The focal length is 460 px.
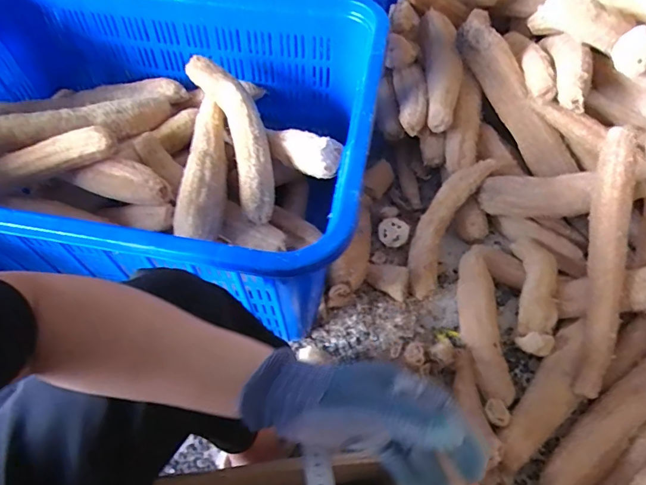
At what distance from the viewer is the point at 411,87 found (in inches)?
39.75

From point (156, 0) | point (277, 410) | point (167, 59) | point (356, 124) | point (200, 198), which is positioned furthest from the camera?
point (167, 59)

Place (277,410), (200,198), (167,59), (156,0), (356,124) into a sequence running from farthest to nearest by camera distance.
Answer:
1. (167,59)
2. (156,0)
3. (200,198)
4. (356,124)
5. (277,410)

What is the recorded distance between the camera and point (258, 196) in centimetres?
80.9

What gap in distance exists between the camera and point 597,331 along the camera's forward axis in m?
0.748

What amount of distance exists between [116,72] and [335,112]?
496mm

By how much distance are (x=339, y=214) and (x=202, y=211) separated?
0.944 ft

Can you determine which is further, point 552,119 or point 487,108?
point 487,108

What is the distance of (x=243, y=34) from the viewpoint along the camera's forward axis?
90.4cm

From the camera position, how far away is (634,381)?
780 mm

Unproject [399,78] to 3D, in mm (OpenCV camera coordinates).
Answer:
(178, -384, 1069)

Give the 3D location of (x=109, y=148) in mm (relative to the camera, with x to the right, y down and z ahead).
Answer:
(-359, -159, 770)

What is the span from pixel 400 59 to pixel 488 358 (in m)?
0.669

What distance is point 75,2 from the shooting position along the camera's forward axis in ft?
3.066

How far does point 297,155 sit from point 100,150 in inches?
13.11

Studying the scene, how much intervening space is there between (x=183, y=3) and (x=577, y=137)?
814mm

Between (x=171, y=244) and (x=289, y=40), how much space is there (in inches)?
21.84

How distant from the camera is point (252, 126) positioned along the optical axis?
83.1 centimetres

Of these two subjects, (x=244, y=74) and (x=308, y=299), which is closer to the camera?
(x=308, y=299)

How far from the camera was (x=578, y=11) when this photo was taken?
87.3cm

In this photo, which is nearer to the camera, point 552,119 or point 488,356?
point 488,356

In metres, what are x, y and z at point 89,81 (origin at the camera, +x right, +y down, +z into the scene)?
(-0.538, -0.370, 1.054)

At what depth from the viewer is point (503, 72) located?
0.977 metres
